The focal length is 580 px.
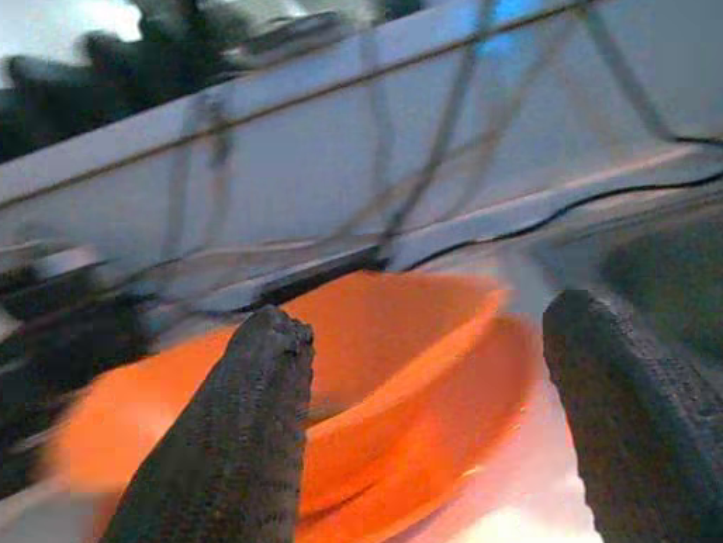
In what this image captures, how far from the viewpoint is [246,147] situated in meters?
0.586

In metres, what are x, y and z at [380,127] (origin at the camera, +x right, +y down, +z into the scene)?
(0.019, -0.142, 0.560)

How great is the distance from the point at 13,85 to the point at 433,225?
0.496 metres

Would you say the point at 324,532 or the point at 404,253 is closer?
the point at 324,532

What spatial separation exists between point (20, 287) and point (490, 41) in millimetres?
504

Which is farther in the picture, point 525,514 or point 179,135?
point 179,135

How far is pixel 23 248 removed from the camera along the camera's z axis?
2.043 feet

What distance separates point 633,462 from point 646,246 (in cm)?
46.6

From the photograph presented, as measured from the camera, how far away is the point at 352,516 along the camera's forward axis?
0.688ft

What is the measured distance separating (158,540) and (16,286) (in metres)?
0.591

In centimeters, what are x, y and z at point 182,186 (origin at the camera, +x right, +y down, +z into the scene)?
(-18.9, -8.9, 60.6)

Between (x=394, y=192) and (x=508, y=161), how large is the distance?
0.391ft

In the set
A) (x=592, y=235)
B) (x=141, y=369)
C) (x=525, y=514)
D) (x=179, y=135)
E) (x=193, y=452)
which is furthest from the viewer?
(x=179, y=135)

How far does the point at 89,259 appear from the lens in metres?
0.580

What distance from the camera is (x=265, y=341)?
88 mm

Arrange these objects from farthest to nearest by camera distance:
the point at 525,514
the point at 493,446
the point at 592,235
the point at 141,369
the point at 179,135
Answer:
the point at 179,135 > the point at 592,235 > the point at 141,369 > the point at 493,446 > the point at 525,514

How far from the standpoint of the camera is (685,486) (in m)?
0.058

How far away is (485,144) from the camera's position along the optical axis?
55.8cm

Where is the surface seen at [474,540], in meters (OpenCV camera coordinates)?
(0.039, 0.093, 0.188)

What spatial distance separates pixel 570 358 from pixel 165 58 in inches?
25.40

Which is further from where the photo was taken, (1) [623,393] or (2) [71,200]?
(2) [71,200]

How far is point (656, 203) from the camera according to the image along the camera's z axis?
1.716 ft

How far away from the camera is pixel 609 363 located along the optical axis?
2.94 inches
